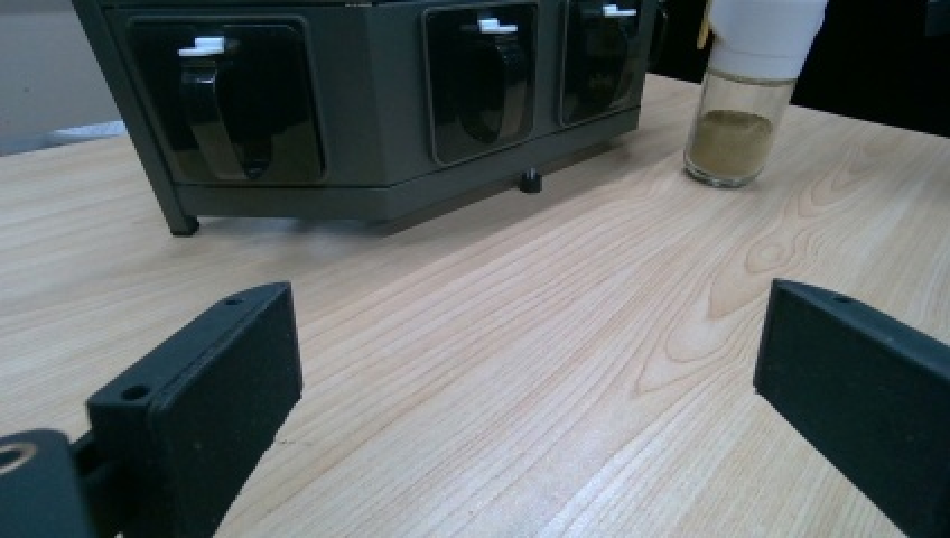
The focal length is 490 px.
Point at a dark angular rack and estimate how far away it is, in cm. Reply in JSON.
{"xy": [370, 101], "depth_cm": 24.5}
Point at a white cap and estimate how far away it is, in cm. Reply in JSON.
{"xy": [765, 30], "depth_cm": 30.6}
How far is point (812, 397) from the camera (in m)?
0.081
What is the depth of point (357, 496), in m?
0.164
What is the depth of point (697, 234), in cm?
32.3
